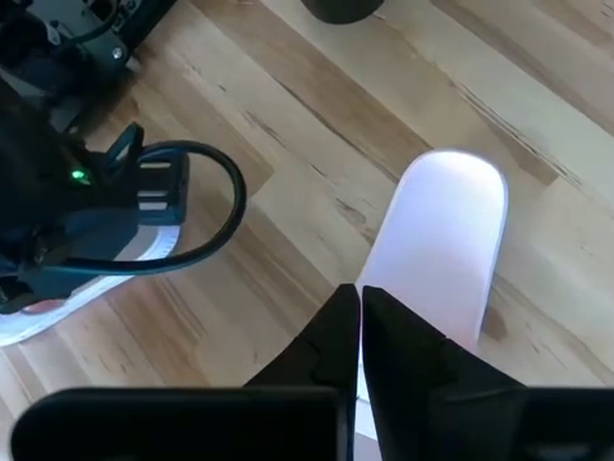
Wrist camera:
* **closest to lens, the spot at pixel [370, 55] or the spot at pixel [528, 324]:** The spot at pixel [528, 324]
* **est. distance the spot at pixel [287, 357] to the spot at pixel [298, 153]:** 30.0 cm
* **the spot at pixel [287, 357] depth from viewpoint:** 6.6 cm
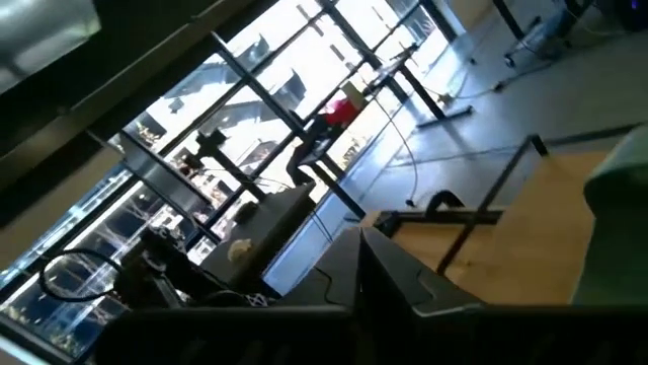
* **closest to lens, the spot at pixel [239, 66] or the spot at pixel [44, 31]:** The spot at pixel [44, 31]
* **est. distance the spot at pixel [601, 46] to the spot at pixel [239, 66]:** 332.0 cm
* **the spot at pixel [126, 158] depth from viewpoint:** 307.7 cm
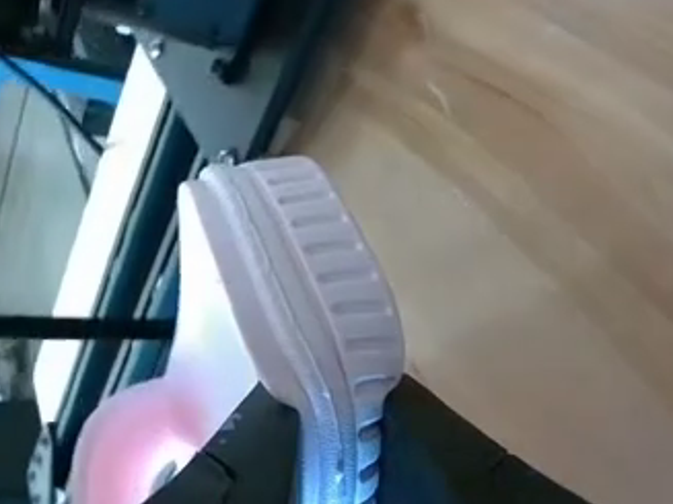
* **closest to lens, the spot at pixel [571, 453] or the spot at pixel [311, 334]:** The spot at pixel [311, 334]
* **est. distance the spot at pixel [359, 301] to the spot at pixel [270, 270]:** 1.5 cm
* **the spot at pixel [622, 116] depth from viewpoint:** 16.4 cm
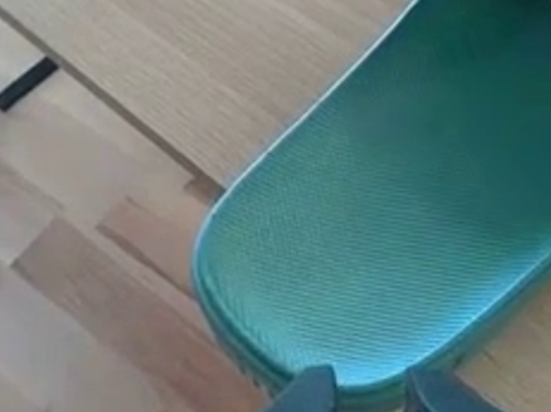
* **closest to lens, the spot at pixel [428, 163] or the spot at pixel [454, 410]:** The spot at pixel [454, 410]
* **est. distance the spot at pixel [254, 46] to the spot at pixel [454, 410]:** 21.8 cm
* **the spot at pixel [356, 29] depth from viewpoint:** 28.7 cm
